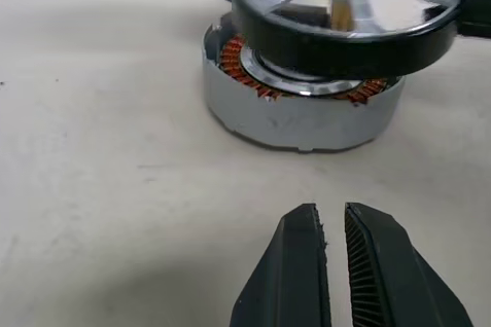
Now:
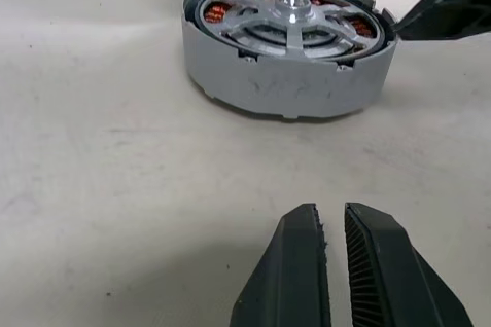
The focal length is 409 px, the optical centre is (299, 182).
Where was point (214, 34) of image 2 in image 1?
[234, 73]
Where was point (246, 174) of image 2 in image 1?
[266, 207]
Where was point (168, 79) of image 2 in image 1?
[188, 111]
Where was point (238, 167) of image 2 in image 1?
[258, 200]
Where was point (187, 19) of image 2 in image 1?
[208, 57]
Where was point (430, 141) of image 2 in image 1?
[439, 168]
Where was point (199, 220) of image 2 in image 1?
[224, 255]
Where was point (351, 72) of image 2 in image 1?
[363, 107]
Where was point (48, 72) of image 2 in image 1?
[76, 107]
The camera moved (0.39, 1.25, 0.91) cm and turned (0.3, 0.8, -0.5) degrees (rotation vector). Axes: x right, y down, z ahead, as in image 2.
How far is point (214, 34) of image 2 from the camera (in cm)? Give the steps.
Match in image 1: (234, 73)
Lens distortion: small
Corrected for the turn = (234, 73) rotated by (-0.3, -0.8, 0.5) degrees = (229, 74)
Parallax in y = 74 - 34 = 40 px
Pixels from centre = 74 - 182 = -108 px
Depth = (focal length * move down - pixels from centre * move ahead) / parallax = (409 * 1.25 - (-108) * 0.91) / 40 = (511.25 - (-98.28)) / 40 = 609.53 / 40 = 15.2 cm
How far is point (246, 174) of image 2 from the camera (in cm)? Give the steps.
Match in image 1: (266, 207)
Lens distortion: small
Corrected for the turn = (266, 207) rotated by (-0.3, -0.8, 0.5) degrees = (260, 209)
Parallax in y = 209 - 174 = 35 px
Pixels from centre = 209 - 182 = 27 px
Depth = (focal length * move down - pixels from centre * move ahead) / parallax = (409 * 1.25 - 27 * 0.91) / 35 = (511.25 - 24.57) / 35 = 486.68 / 35 = 13.9 cm
